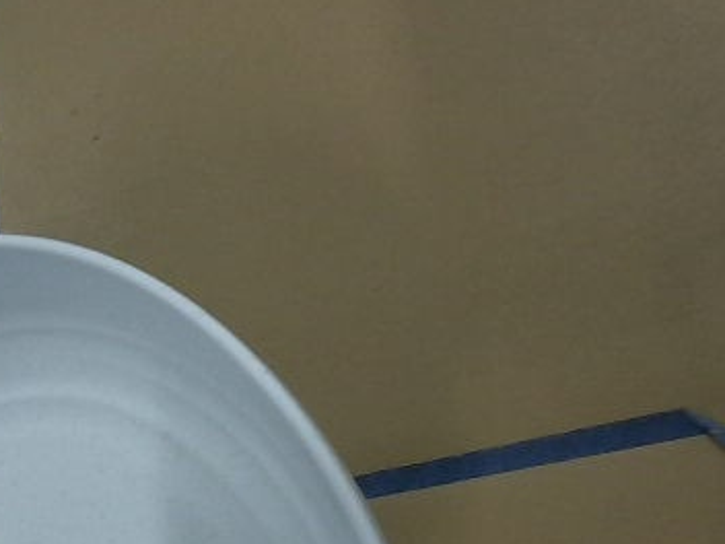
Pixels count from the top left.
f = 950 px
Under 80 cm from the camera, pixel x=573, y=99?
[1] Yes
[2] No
[1] Yes
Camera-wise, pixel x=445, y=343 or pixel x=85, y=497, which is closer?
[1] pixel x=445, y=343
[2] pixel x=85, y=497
[2] pixel x=85, y=497
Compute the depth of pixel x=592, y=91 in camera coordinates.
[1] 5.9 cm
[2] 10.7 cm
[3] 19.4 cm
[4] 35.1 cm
[4] 35.1 cm
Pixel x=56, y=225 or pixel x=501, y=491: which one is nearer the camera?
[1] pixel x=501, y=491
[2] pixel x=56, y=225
[1] pixel x=501, y=491
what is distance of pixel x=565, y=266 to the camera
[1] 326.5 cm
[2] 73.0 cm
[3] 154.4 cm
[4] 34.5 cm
[4] 34.5 cm
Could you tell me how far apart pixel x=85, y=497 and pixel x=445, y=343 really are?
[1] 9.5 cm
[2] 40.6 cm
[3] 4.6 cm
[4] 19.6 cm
[4] 19.6 cm
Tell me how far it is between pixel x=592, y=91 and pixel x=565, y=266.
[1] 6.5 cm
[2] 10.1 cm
[1] 6.5 cm
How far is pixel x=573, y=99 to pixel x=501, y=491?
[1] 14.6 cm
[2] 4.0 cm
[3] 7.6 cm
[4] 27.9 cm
[1] 14.6 cm
